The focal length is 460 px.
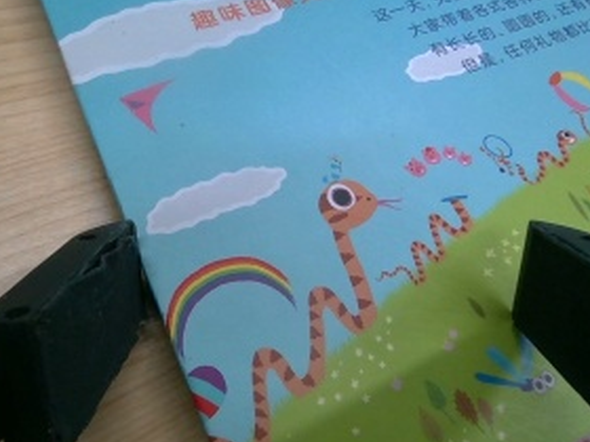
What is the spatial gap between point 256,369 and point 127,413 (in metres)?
0.03

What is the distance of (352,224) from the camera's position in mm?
94

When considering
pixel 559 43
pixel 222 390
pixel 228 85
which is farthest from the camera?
pixel 559 43

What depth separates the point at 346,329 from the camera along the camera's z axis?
8.6 cm

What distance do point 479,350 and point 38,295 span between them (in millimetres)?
76

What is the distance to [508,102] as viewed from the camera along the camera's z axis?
113 mm

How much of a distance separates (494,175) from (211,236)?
6.4 centimetres

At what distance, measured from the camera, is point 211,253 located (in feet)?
0.29

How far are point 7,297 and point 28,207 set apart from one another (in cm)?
4.8

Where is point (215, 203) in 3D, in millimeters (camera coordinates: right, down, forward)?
(-16, -4, 92)

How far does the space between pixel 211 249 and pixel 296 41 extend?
0.06 metres

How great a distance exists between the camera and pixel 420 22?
121 mm

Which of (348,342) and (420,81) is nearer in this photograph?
(348,342)

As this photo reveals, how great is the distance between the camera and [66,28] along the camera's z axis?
4.11 inches

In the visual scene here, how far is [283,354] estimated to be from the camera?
3.30 inches

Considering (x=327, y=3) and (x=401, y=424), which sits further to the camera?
(x=327, y=3)

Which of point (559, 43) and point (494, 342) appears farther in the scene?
point (559, 43)

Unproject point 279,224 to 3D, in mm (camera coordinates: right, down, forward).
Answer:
(-3, 1, 92)

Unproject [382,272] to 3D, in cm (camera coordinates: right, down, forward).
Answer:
(1.7, 1.0, 9.1)

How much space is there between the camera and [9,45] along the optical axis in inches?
4.73

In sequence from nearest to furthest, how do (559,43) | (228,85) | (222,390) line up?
(222,390)
(228,85)
(559,43)

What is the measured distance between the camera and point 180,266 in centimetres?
8.7
